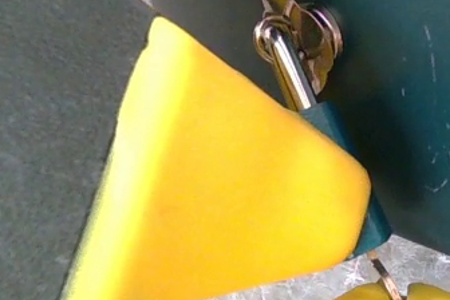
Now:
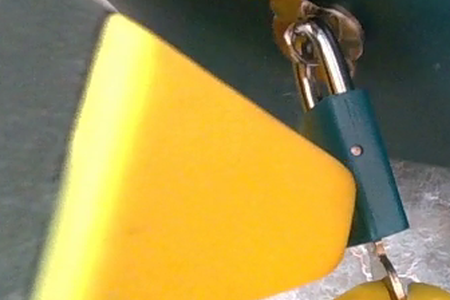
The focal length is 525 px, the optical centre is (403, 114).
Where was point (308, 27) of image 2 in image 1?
moved
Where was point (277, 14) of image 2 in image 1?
moved
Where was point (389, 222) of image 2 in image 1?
moved
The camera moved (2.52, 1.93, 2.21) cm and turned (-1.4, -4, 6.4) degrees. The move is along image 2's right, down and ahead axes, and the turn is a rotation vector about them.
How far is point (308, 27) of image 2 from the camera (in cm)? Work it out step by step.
Same point in image 1: it moved, so can't triangulate
Estimated depth ~ 9.2 cm
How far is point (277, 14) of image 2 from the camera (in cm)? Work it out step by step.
Same point in image 1: it moved, so can't triangulate
Estimated depth ~ 10.2 cm
